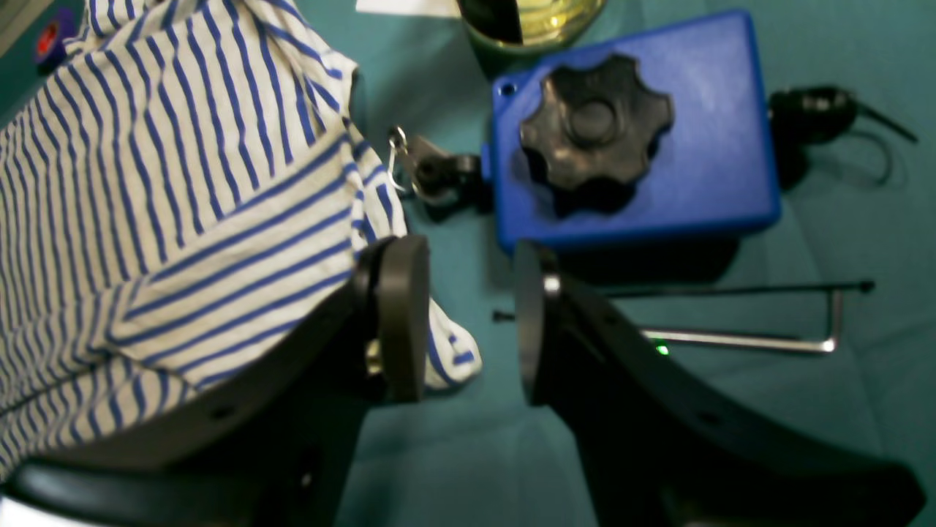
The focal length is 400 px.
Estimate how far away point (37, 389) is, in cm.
30.9
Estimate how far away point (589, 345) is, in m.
0.079
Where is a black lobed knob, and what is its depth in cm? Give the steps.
Position in the image: (596, 123)
Edges: (520, 132), (673, 113)
Size in pixels = √((673 - 520)² + (132 - 113)²) = 154 px
True size ≈ 6.1 cm
Depth = focal length · true size / size in pixels = 400 · 6.1 / 154 = 15.8 cm
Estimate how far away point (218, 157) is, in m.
0.280
